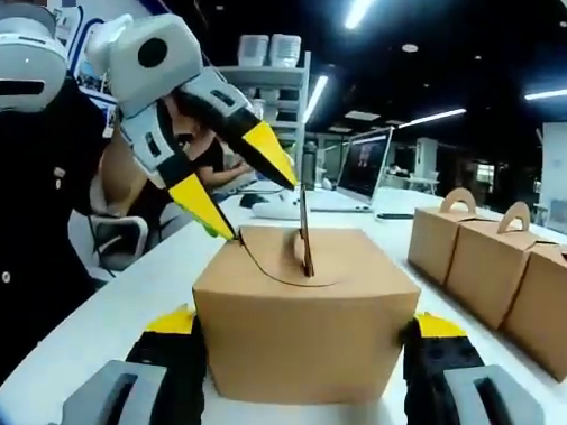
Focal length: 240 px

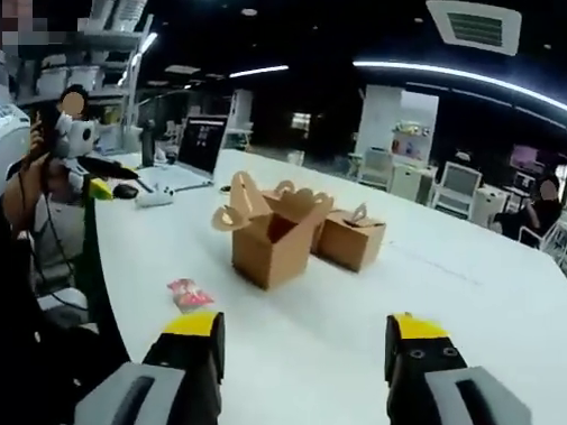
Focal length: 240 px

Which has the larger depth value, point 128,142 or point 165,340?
point 128,142
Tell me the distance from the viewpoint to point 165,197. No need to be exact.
around 0.62m
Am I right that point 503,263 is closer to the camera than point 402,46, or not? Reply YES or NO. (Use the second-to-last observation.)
YES
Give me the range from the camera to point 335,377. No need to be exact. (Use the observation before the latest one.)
around 0.09m
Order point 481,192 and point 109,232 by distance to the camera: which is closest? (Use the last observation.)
point 109,232
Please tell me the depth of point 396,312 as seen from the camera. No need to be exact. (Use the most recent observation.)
around 0.33m
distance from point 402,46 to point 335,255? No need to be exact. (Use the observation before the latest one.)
around 3.57m
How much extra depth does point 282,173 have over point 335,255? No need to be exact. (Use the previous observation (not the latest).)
around 0.03m
